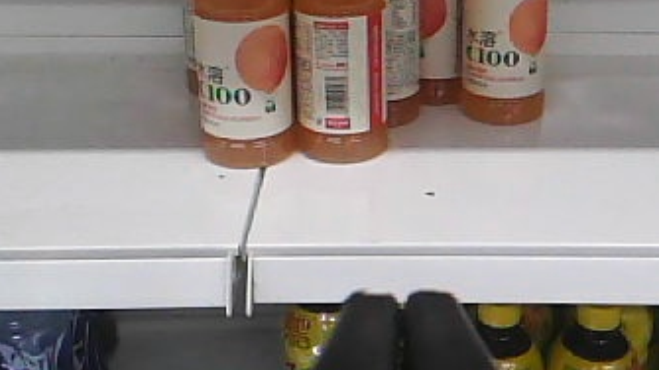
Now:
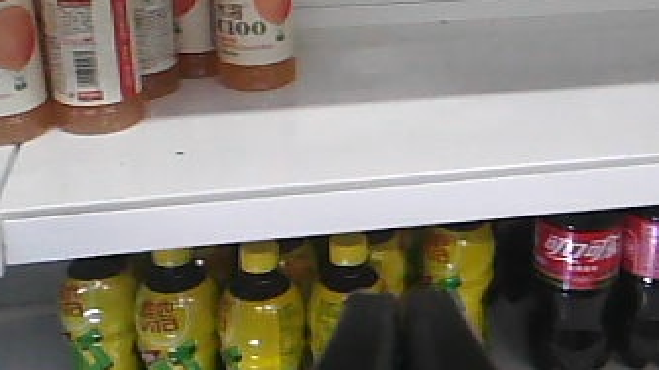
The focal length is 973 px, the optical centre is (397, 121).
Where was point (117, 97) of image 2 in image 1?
[364, 126]
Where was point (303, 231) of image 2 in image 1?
[563, 295]
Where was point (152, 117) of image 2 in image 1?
[393, 147]
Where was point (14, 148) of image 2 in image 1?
[259, 173]
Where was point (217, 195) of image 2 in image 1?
[471, 247]
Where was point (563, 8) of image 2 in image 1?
out of view
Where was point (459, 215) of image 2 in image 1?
out of view
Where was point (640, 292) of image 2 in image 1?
out of view
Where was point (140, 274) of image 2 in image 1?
hidden
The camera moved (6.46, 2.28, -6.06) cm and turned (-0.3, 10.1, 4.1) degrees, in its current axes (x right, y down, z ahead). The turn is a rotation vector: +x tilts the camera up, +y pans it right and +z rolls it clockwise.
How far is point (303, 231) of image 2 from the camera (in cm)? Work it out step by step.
Same point in image 1: (563, 295)
Lens distortion: small
With the camera's turn undone = (563, 295) rotated by (0.3, -10.1, -4.1) degrees = (402, 281)
Shift in x = 402 - 303 = 99 px
Pixels from centre = 402 - 397 = 5 px
Depth = (focal length * move right - pixels from centre * move ahead) / shift = (973 * 6.46 - 5 * (-6.06)) / 99 = (6285.58 - (-30.3)) / 99 = 6315.88 / 99 = 63.8 cm
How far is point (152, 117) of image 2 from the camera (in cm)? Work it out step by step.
Same point in image 1: (393, 147)
Lens distortion: small
With the camera's turn undone = (393, 147) rotated by (0.3, -10.1, -4.1) degrees = (221, 149)
Shift in x = 221 - 152 = 69 px
Pixels from centre = 221 - 397 = -176 px
Depth = (focal length * move right - pixels from centre * move ahead) / shift = (973 * 6.46 - (-176) * (-6.06)) / 69 = (6285.58 - 1066.56) / 69 = 5219.02 / 69 = 75.6 cm
